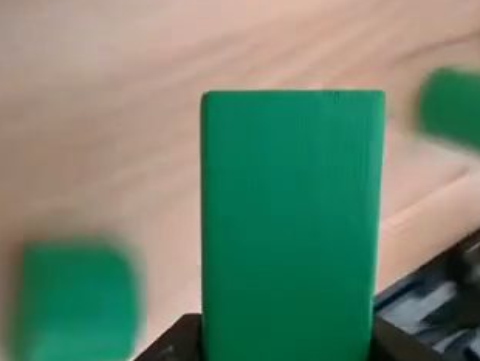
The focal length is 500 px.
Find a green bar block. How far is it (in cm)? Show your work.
Position in the image: (287, 247)
Opposite edges: (202, 262), (375, 262)
Apparent span = 375 - 202 = 173 px
Physical span ≈ 2.9 cm
Depth = focal length · physical span / apparent span = 500 · 2.9 / 173 = 8.4 cm
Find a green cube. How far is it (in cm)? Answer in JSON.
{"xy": [75, 301], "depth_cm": 13.2}
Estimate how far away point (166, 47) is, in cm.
13.0
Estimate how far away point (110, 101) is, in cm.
12.8
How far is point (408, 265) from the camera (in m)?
0.260
